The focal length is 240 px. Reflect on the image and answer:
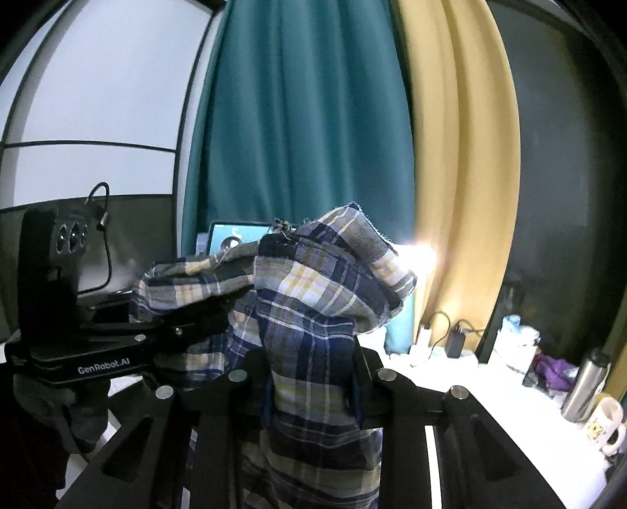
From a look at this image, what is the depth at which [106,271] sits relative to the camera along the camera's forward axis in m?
0.565

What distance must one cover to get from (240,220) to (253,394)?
0.649 m

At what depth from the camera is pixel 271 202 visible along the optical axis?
628 millimetres

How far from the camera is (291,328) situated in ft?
0.299

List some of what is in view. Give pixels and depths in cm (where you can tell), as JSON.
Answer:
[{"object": "plugged-in charger", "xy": [454, 342], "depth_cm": 48.9}, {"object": "white table", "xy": [490, 391], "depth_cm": 38.1}, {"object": "steel flask", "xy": [584, 387]}, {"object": "printed mug", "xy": [605, 425]}]

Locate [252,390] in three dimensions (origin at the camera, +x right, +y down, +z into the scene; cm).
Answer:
(-2.0, 4.2, 7.4)

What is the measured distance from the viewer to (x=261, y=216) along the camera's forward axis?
25.48 inches

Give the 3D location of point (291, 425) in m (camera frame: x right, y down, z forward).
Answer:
(-0.007, 0.059, 0.077)

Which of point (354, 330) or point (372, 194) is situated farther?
point (372, 194)

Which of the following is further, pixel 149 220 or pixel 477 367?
pixel 149 220

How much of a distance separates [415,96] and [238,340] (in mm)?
479

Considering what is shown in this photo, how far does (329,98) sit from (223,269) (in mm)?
525

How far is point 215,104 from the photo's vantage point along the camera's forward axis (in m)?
0.568

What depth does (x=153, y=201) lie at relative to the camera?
0.701 meters

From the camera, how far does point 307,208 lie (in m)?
0.553

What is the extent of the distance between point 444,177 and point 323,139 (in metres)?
0.275

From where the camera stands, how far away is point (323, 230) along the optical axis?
9.7 cm

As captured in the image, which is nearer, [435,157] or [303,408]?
[303,408]
